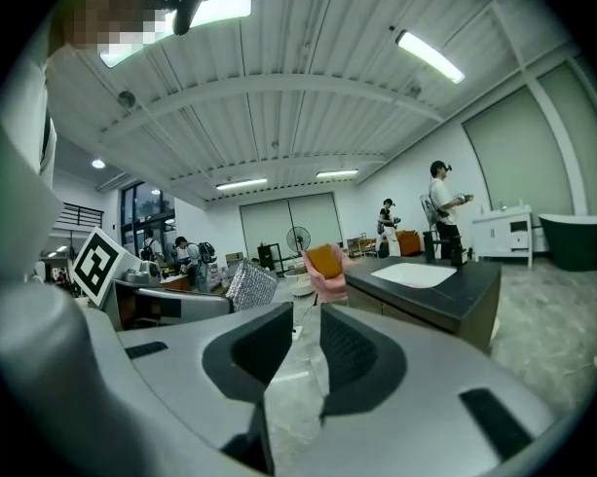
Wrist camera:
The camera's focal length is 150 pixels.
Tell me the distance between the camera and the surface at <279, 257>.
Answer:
4.44 meters
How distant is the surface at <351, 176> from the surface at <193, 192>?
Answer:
4.98 meters
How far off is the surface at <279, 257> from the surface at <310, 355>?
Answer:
3.42 meters
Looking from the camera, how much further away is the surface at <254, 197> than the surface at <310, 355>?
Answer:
3.52 meters
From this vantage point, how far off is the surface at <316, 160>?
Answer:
3.14 meters
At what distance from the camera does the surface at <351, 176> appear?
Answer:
4.67 meters
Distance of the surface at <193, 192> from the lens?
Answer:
3.54 meters
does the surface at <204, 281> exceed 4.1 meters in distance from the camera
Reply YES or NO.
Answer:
NO
